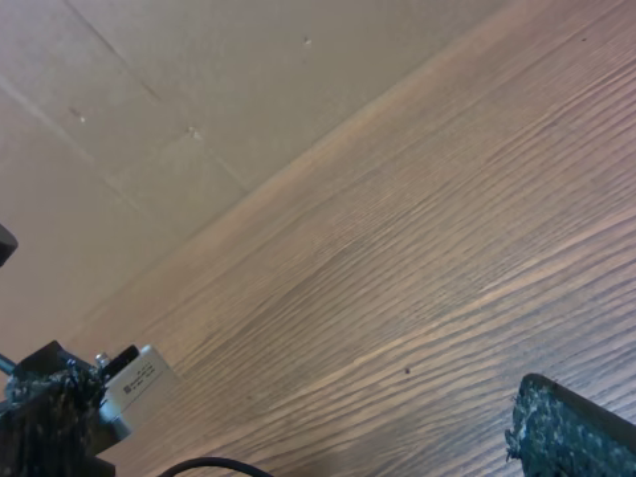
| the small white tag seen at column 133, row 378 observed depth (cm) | 19 |
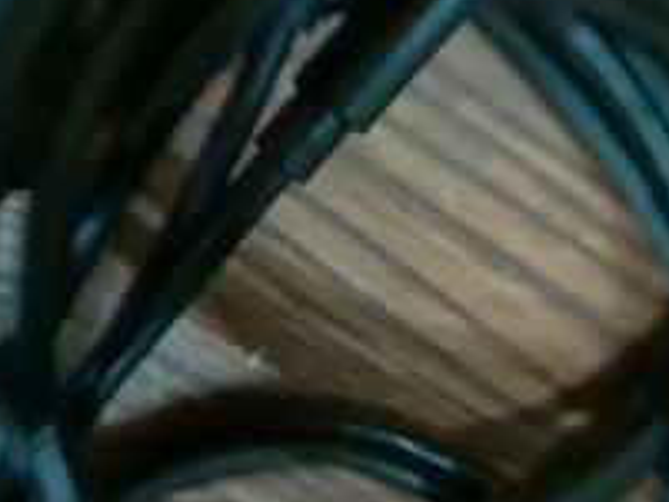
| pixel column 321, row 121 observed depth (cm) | 11 |
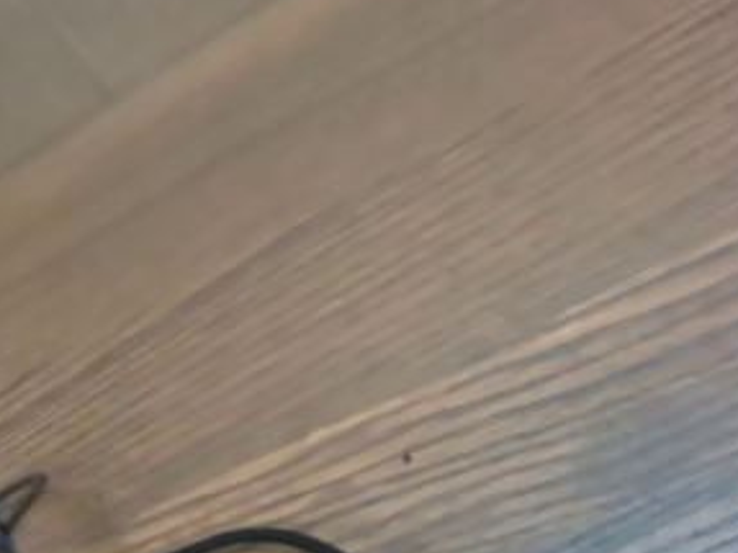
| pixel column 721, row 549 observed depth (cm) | 21 |
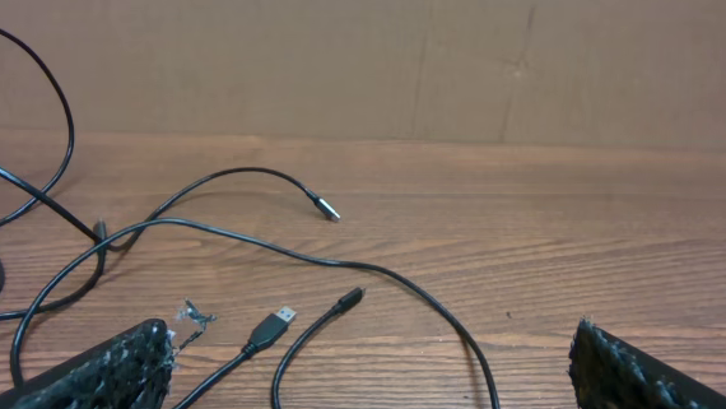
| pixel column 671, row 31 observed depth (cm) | 59 |
